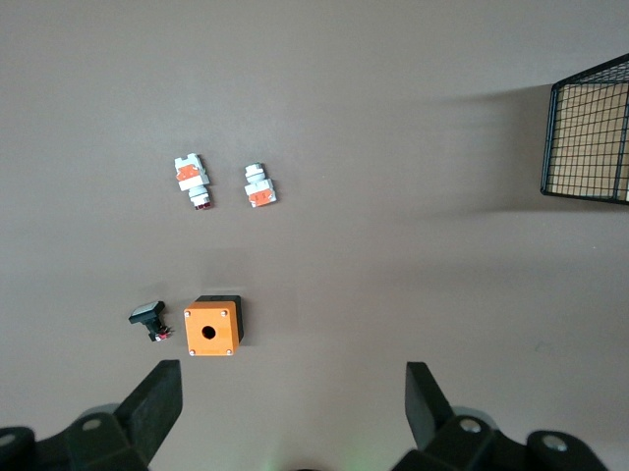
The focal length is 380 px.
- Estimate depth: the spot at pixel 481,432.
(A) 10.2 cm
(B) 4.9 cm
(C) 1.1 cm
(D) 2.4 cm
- A
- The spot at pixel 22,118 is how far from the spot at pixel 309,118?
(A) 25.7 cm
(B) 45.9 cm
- B
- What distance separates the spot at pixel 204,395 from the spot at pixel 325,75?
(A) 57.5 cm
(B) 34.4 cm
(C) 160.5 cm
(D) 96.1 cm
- A
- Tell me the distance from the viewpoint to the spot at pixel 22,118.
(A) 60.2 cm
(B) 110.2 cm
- A
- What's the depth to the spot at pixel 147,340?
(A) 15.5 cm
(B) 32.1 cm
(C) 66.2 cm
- C
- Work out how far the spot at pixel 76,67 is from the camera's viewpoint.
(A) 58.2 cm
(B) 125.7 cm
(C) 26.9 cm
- A
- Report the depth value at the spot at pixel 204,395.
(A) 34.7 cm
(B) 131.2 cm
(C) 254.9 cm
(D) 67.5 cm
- D
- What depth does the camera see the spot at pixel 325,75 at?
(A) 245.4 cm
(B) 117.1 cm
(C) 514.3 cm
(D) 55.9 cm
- D
